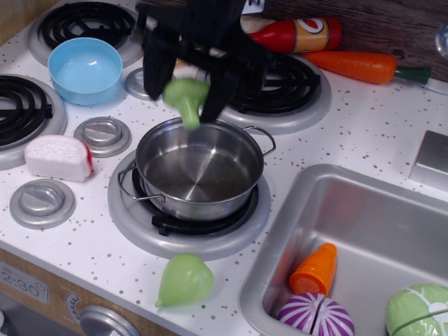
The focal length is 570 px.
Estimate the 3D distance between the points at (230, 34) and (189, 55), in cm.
3.1
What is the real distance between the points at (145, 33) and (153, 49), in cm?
1.5
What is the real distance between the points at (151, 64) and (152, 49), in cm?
1.3
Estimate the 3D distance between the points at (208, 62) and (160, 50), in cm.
3.4
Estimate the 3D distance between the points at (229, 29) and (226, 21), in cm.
2.2
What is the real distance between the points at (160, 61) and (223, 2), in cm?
6.6
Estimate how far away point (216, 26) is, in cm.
36.6
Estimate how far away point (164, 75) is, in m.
0.426
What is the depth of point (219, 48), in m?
0.376
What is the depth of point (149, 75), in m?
0.413
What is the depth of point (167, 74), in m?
0.433
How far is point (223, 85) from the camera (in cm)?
38.9
